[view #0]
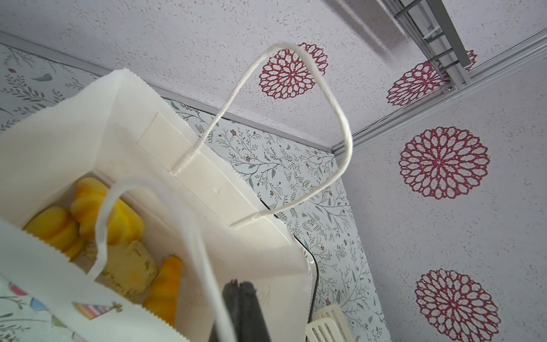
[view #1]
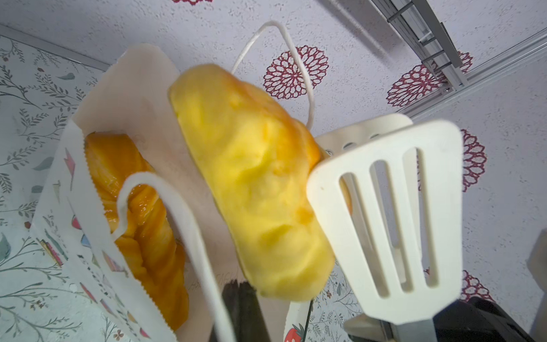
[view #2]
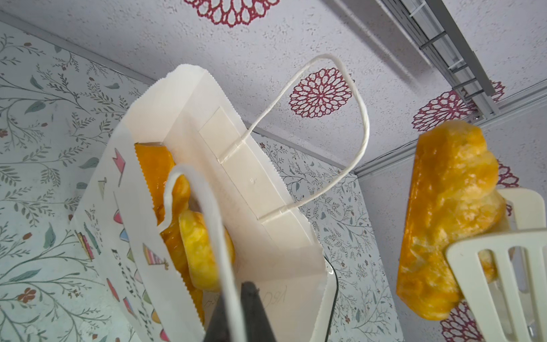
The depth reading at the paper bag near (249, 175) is 21.4 centimetres.
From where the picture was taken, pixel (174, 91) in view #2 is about 18.7 centimetres away.
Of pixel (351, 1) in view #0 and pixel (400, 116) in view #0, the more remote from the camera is pixel (400, 116) in view #0.
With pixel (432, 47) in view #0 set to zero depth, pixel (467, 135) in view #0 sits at 19.1 centimetres.
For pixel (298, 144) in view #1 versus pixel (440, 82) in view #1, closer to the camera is pixel (298, 144) in view #1.
